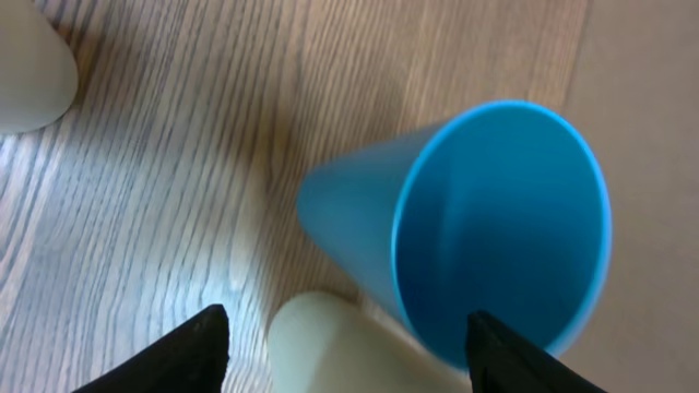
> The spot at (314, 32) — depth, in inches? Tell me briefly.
10.1 inches, roughly.
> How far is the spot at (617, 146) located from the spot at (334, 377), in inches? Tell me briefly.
I'd say 11.7 inches.
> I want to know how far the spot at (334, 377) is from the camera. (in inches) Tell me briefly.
Depth: 5.9 inches.
